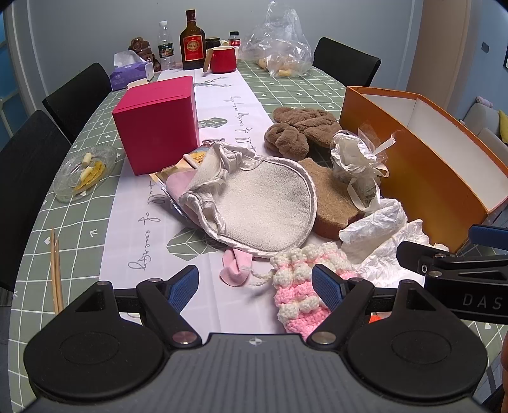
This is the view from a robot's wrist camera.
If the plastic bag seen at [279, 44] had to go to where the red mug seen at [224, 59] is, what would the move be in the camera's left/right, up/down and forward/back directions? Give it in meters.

0.179 to the left / 0.014 down / 0.062 forward

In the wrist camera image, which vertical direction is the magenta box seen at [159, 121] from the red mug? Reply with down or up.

down

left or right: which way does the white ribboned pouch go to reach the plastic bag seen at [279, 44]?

left

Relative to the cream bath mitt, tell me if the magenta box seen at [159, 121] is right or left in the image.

left

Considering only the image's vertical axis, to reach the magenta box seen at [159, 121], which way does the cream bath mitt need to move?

up

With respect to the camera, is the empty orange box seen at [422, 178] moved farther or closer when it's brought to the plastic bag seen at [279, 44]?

farther

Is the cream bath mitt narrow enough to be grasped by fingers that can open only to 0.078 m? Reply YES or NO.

NO

